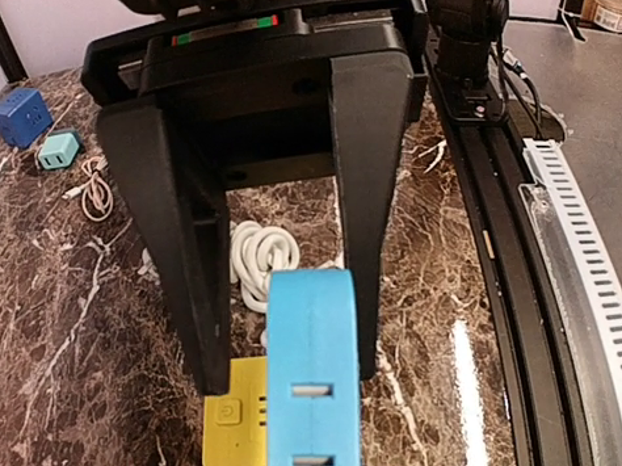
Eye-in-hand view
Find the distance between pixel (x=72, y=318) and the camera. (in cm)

around 34.4 cm

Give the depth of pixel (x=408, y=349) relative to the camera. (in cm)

around 30.9 cm

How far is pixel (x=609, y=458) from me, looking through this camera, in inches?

around 9.3 in

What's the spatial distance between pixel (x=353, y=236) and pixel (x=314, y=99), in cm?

around 4.3 cm

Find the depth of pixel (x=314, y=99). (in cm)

around 12.1 cm

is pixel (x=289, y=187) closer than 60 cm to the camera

yes

